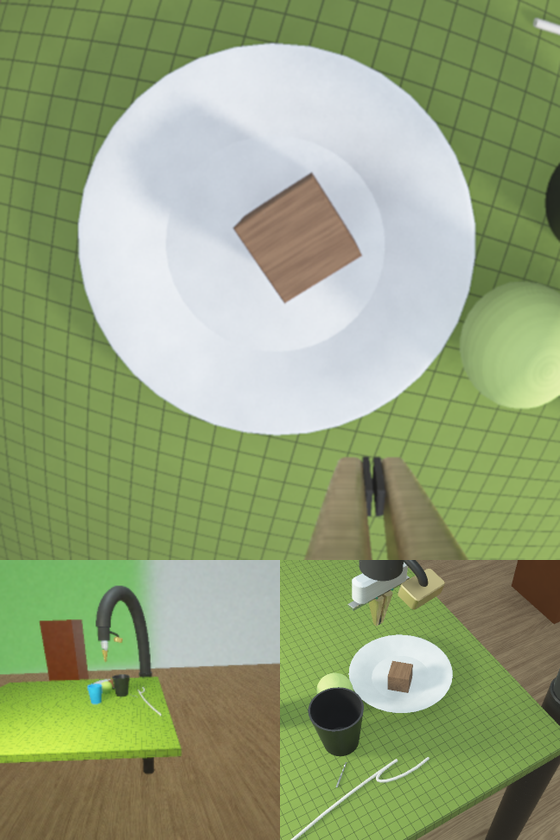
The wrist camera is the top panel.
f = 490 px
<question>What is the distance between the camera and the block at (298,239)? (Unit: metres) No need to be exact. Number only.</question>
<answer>0.21</answer>
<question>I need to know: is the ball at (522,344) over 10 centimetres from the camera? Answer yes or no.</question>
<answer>yes</answer>
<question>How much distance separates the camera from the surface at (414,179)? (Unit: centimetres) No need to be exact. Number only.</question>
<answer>23</answer>
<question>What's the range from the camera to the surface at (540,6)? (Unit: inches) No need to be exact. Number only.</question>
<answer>8</answer>
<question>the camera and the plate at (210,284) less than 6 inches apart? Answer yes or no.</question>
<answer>no</answer>
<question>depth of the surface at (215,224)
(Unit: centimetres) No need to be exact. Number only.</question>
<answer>25</answer>
